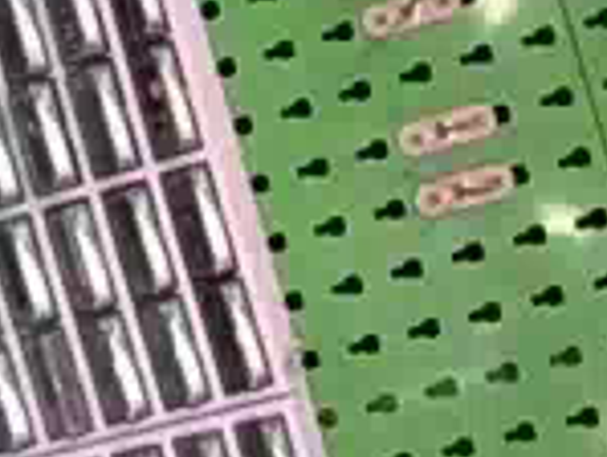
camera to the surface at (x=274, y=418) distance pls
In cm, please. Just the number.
58.1
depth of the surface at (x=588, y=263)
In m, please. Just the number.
0.724
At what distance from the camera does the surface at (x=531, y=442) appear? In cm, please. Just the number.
73.5
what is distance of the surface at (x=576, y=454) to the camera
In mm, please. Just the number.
734
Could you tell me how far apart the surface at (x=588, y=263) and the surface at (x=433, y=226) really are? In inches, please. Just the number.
4.9
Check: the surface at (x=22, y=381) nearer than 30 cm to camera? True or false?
false
